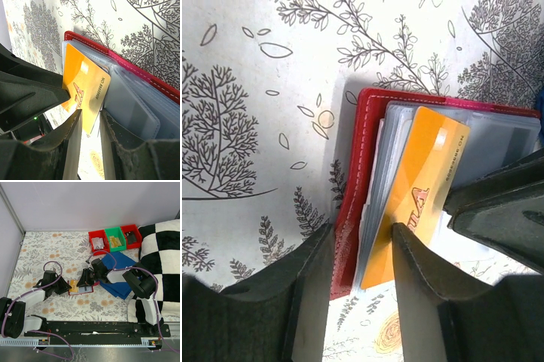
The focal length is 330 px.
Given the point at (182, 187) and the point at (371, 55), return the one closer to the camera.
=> The point at (182, 187)
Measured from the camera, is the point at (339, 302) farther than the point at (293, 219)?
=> Yes
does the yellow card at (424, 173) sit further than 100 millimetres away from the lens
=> Yes
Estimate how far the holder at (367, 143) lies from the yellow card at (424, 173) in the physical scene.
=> About 33 millimetres
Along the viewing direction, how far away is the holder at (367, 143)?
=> About 138 millimetres
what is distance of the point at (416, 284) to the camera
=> About 82 millimetres
